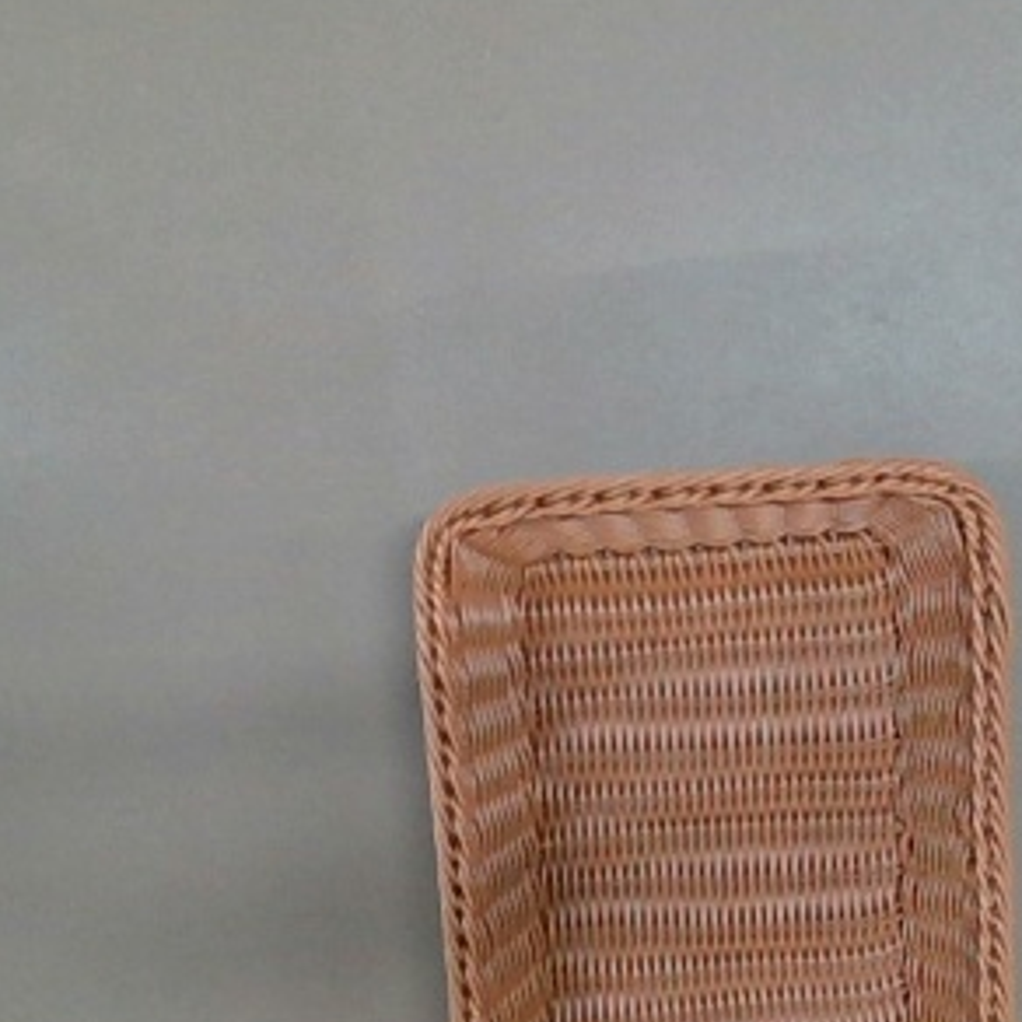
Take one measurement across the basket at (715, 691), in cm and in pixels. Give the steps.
True span ≈ 24.0 cm
Opposite edges: (442, 872), (1005, 839)
Span in pixels = √((1005 − 442)² + (872 − 839)²) = 564 px
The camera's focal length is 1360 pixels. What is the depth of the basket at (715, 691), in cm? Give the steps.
Distance = focal length × true span / span in pixels = 1360 × 24.0 / 564 = 57.9 cm
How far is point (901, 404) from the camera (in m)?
0.600
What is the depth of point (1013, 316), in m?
0.591
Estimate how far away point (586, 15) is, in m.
0.579
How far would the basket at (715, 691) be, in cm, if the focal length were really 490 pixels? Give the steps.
Distance = focal length × true span / span in pixels = 490 × 24.0 / 564 = 20.9 cm
